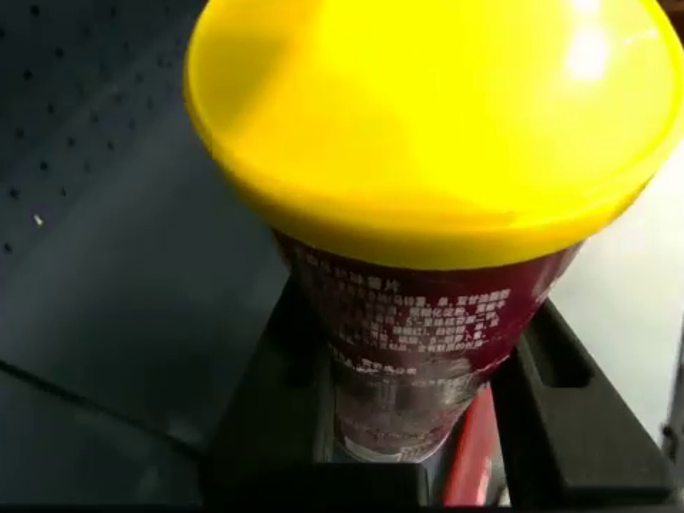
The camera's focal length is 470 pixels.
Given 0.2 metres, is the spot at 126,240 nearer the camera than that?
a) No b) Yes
a

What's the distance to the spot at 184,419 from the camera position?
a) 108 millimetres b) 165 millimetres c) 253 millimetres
c

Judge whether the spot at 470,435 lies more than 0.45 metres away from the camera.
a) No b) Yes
a

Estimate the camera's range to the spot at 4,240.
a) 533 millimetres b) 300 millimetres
b

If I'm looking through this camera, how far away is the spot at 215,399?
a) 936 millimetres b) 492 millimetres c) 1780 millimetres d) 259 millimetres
d

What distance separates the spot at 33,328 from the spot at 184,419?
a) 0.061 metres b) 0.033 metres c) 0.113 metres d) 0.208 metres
c

